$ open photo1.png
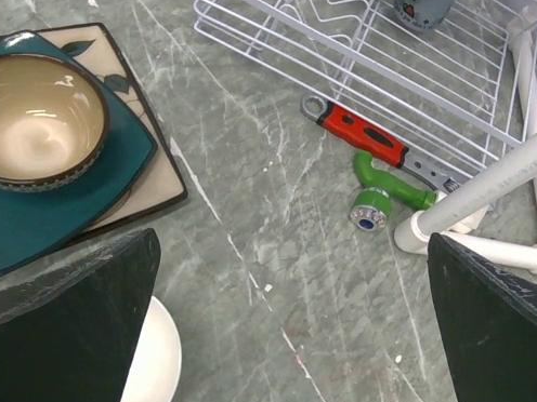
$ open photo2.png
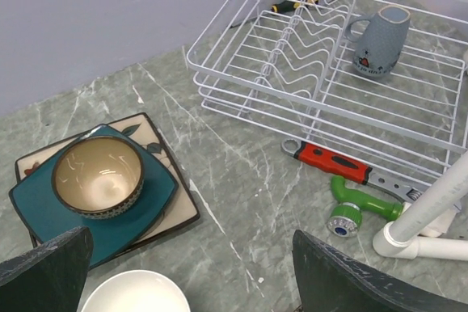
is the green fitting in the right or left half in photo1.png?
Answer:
right
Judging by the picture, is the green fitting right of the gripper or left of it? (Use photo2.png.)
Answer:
right
